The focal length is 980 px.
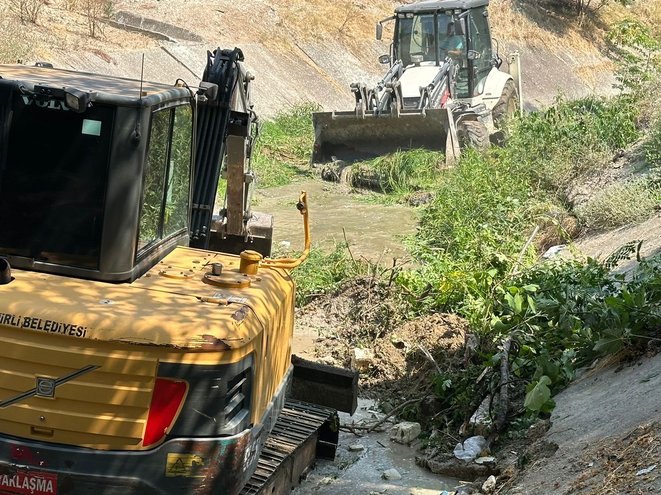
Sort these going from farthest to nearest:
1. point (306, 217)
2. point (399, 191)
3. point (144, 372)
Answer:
point (399, 191) → point (306, 217) → point (144, 372)

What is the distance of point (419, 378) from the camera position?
30.3 ft

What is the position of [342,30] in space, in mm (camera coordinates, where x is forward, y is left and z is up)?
(32691, -413, 7267)

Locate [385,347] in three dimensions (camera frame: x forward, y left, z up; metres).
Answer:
(9.80, -0.55, -0.99)

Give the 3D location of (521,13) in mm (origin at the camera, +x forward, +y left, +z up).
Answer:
(39108, -7671, 9393)

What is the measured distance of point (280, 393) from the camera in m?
6.45

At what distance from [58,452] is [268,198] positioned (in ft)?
41.6

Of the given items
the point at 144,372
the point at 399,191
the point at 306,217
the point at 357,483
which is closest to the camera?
the point at 144,372

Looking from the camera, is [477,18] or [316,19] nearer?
[477,18]

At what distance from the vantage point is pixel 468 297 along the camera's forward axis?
33.5 ft

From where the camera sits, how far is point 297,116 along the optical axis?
2366 cm

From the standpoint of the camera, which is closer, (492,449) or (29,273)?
(29,273)

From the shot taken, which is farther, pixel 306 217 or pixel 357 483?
pixel 357 483

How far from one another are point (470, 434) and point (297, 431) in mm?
1485

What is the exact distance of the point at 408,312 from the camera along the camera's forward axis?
1035 cm

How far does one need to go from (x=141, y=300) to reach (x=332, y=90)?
23.6 m

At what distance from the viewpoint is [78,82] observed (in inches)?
221

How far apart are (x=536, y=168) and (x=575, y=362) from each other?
310 inches

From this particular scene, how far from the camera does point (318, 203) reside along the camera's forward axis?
55.9 feet

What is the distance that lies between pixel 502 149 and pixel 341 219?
3356 mm

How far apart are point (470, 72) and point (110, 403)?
16.2 meters

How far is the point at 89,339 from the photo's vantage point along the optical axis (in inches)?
195

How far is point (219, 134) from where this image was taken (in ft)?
24.9
